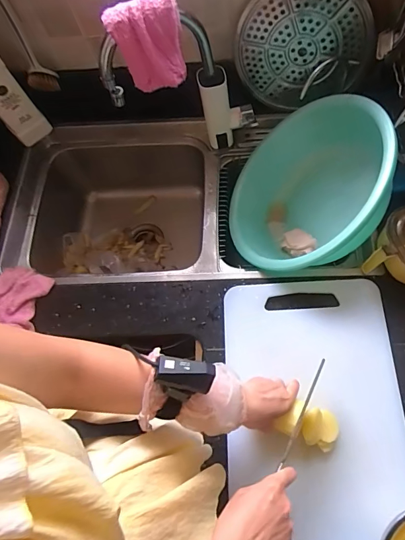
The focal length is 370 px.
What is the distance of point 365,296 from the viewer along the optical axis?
0.666 m

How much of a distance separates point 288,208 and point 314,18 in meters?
0.384

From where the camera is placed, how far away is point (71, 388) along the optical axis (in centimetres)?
42.5

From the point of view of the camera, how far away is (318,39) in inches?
28.10

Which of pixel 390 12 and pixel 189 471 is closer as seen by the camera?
pixel 189 471

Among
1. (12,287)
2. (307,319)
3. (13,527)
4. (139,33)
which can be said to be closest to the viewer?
(13,527)

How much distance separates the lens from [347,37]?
702 millimetres

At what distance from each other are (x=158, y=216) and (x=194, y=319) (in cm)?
50.5

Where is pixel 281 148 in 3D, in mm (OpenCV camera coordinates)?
(188, -286, 845)

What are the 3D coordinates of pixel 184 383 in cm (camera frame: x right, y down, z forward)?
(-2.0, 13.6, 45.1)

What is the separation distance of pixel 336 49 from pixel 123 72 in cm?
47.3

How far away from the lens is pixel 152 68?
1.991ft

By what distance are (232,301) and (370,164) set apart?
0.405 metres

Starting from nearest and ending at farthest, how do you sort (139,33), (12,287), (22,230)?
1. (139,33)
2. (12,287)
3. (22,230)

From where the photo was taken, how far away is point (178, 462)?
49.2cm

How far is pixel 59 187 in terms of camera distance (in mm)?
1075

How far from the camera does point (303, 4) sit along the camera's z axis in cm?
66.4

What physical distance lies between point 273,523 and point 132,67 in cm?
68.1

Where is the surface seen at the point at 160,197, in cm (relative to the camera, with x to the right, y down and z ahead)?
(-11.8, -21.3, 109.5)

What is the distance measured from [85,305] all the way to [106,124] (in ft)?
1.495

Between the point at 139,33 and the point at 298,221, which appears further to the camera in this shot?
the point at 298,221

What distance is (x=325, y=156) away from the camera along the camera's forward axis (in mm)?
801

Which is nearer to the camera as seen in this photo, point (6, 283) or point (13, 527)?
point (13, 527)
